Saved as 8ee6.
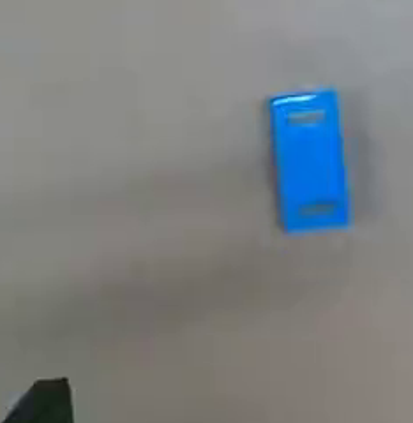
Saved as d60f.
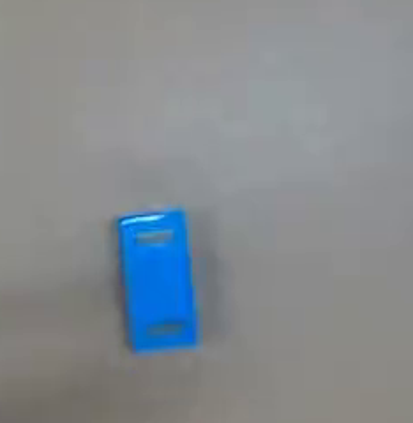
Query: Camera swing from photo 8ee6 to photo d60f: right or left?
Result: right
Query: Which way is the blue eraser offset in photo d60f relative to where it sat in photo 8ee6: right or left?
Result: left
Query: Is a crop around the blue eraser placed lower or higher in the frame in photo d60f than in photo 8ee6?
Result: lower
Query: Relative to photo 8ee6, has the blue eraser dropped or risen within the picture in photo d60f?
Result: dropped
